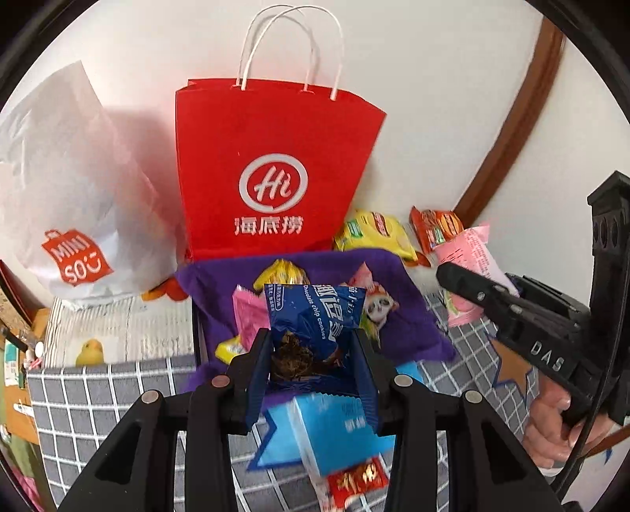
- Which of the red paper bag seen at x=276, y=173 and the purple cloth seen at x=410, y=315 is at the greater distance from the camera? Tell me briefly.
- The purple cloth is the farther one.
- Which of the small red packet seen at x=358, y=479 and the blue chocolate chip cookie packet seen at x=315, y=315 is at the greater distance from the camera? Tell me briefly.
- The small red packet is the farther one.
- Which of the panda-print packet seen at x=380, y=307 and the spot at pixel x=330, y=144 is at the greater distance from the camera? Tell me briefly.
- The panda-print packet seen at x=380, y=307 is the farther one.
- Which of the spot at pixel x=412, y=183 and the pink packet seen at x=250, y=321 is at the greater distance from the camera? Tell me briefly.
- The spot at pixel x=412, y=183 is the farther one.
